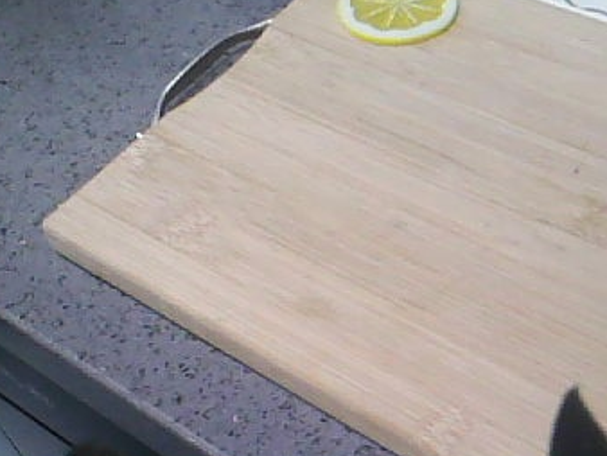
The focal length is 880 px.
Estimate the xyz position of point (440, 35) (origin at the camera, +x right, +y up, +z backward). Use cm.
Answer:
(6.6, 9.2, -42.7)

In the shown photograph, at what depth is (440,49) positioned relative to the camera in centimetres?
42.0

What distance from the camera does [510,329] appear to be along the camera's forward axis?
1.036 feet

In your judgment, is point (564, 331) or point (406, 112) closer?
point (564, 331)

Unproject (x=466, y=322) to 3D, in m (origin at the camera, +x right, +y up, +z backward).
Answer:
(0.059, -0.034, -0.320)

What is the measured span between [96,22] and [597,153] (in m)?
0.27

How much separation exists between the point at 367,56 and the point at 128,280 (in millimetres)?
159

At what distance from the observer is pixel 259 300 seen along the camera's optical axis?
0.33 metres

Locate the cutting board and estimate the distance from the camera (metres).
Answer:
(501,225), 0.348 metres

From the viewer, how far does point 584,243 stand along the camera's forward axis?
1.111 feet

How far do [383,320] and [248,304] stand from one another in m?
0.05

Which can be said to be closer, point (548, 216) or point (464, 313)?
point (464, 313)

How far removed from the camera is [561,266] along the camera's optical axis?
33.2 cm

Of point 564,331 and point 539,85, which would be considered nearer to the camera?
point 564,331

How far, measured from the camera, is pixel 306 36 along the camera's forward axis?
1.420ft

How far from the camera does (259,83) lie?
413mm

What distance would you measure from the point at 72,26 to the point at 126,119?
84 millimetres

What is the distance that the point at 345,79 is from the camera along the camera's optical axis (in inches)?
16.17
